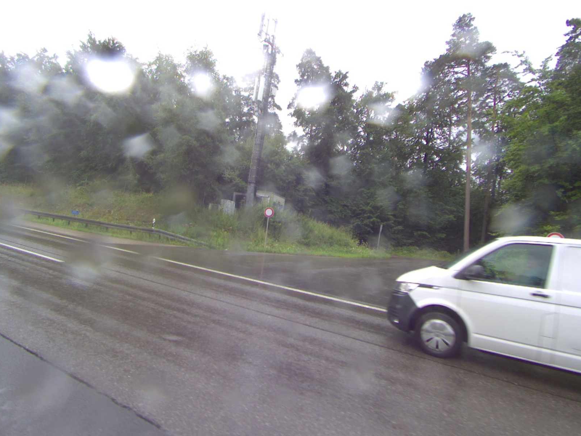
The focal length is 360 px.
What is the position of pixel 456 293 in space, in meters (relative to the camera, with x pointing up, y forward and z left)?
(-1.08, 5.41, -2.44)

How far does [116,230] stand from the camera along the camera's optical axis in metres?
22.2

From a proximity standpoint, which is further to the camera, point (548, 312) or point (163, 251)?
point (163, 251)

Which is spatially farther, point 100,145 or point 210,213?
point 100,145

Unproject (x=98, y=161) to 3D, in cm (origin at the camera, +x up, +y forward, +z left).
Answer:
(497, 3211, 1763)

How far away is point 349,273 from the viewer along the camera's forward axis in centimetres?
1517

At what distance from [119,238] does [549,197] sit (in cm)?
2260

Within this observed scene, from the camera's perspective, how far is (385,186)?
49226 millimetres

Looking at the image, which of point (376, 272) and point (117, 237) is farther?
point (117, 237)

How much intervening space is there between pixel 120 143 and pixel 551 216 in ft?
105

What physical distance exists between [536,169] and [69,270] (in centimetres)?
1909

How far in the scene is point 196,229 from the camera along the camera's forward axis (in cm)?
2228

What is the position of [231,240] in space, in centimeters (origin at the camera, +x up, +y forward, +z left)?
(-130, 2101, 352)

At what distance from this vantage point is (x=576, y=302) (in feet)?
15.7

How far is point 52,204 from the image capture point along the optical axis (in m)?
28.2

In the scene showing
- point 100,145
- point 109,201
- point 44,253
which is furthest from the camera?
point 100,145

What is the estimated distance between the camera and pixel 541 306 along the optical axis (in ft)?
16.1

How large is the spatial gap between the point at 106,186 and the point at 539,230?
30.4 metres

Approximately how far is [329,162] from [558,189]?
31357mm

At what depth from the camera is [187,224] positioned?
20.9 m

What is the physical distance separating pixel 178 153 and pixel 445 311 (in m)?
22.2

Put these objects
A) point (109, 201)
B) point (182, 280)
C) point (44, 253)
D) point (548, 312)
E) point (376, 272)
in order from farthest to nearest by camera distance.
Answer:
point (109, 201) → point (376, 272) → point (44, 253) → point (182, 280) → point (548, 312)

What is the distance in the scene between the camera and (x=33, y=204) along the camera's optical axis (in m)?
28.8
